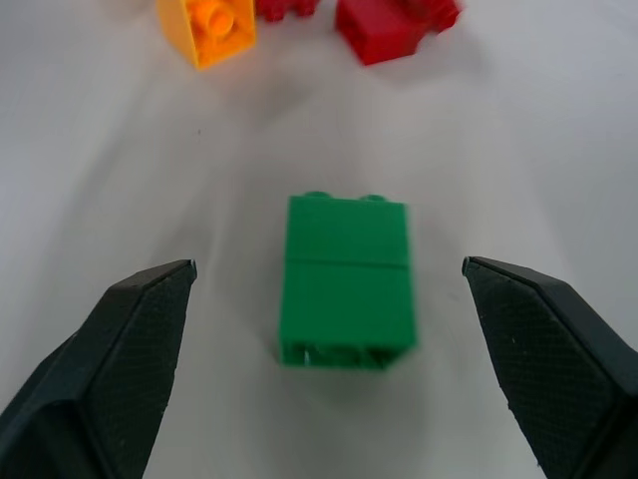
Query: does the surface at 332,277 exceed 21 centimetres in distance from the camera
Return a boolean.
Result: false
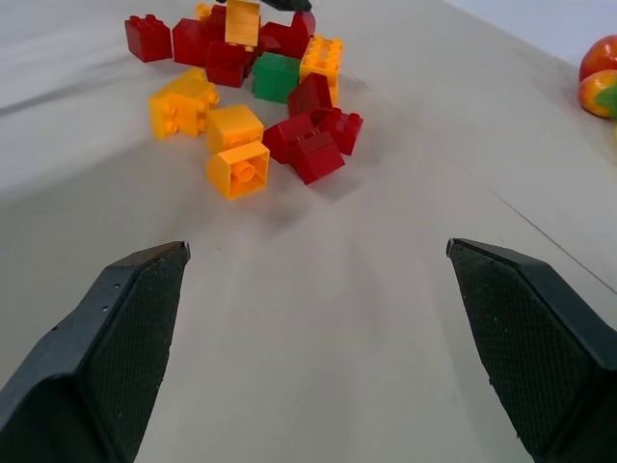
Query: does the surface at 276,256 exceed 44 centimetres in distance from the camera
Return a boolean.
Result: false
